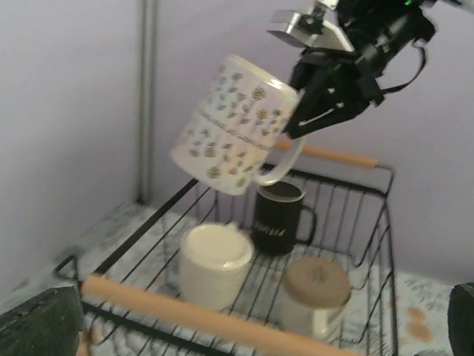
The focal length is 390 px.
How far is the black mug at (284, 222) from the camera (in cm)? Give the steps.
True span ≈ 12.5 cm
Edges: (280, 254), (290, 183)
Span in the image = √((290 - 280)² + (254 - 183)²) = 72 px
Distance from the camera = focal length × true span / span in the image = 390 × 12.5 / 72 = 67.7 cm
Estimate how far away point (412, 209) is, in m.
0.75
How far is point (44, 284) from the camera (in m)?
0.59
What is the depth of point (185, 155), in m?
0.38
